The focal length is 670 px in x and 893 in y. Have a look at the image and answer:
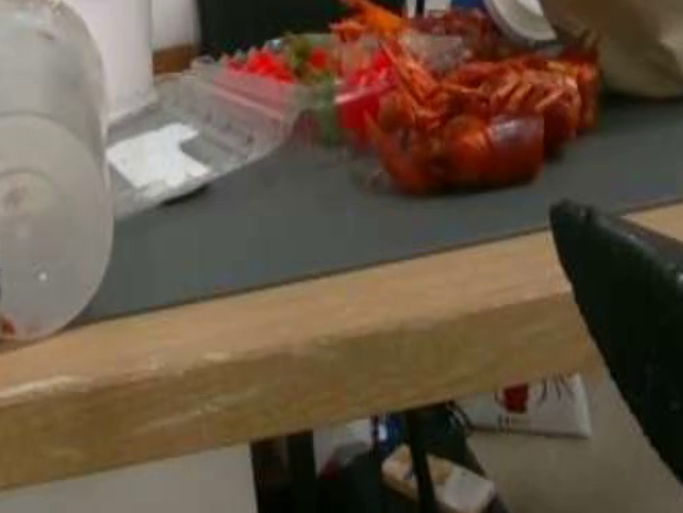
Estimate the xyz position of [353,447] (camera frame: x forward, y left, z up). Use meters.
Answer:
(1.259, -0.019, -0.258)

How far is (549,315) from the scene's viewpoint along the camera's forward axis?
0.200 metres

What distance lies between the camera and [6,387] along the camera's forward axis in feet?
0.582

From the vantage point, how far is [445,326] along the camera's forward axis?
19.5 cm

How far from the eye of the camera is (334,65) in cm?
40.1

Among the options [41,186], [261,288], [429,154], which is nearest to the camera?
[41,186]

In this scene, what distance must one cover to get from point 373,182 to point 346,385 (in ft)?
0.368

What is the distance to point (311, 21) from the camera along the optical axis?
0.712m

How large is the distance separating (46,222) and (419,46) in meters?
0.255

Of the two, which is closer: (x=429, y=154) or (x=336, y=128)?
(x=429, y=154)

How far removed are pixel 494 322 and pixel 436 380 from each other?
20 millimetres

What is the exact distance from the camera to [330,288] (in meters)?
0.214

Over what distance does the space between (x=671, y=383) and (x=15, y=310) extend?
170 mm

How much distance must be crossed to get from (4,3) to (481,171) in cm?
20.1

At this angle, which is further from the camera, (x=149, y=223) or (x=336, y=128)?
(x=336, y=128)

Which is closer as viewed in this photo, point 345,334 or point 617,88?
point 345,334

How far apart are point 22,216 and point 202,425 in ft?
0.231

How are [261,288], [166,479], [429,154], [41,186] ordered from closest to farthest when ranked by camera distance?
1. [41,186]
2. [261,288]
3. [429,154]
4. [166,479]

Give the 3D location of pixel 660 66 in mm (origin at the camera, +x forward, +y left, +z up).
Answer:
(340, -147, 67)

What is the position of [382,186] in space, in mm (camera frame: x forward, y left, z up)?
(287, -17, 22)

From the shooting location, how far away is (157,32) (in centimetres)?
74.7

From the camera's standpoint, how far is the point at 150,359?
7.28 inches

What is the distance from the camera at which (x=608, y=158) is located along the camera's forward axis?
0.933ft
